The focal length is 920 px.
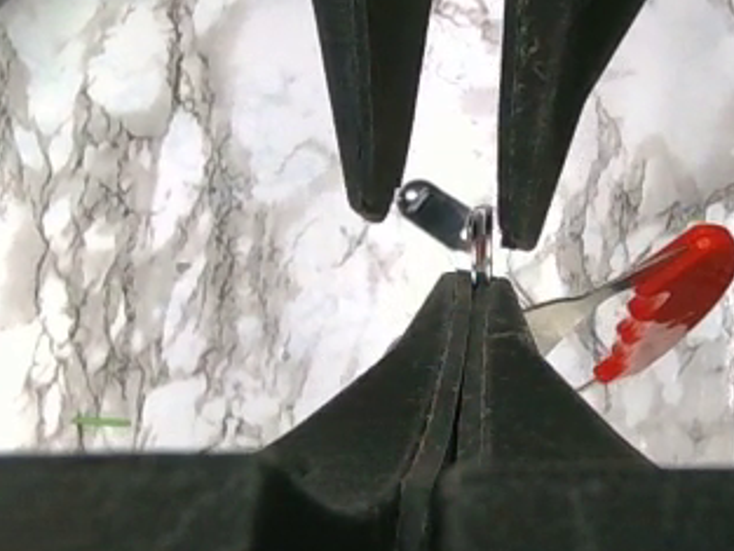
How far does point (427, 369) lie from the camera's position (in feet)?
0.341

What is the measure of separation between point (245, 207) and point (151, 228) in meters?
0.048

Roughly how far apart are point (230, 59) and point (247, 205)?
85 millimetres

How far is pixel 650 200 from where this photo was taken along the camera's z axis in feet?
1.456

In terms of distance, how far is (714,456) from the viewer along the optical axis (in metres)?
0.407

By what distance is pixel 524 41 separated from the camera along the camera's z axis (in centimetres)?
12.6

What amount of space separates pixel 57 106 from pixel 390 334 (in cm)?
21.9

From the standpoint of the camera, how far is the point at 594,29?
0.137m

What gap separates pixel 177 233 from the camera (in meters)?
0.478

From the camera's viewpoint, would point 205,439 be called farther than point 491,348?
Yes

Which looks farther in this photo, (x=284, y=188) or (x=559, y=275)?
(x=284, y=188)

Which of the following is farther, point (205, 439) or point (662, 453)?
point (205, 439)

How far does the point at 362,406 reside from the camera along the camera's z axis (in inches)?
3.71

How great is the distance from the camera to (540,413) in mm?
90

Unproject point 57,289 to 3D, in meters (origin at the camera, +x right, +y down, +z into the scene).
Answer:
(-0.149, 0.005, 0.480)

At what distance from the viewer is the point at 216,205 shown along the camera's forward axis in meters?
0.479

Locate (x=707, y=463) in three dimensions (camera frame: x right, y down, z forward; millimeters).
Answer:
(154, 86, 407)

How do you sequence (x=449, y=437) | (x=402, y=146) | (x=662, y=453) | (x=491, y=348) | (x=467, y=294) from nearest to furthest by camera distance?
1. (x=449, y=437)
2. (x=491, y=348)
3. (x=467, y=294)
4. (x=402, y=146)
5. (x=662, y=453)

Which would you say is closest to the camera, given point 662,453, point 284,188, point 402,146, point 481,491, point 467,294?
point 481,491

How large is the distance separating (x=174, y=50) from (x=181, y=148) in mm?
59

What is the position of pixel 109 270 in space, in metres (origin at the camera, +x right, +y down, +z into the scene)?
(-0.125, -0.004, 0.478)

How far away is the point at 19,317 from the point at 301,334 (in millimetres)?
138

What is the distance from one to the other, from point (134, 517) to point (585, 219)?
429 millimetres
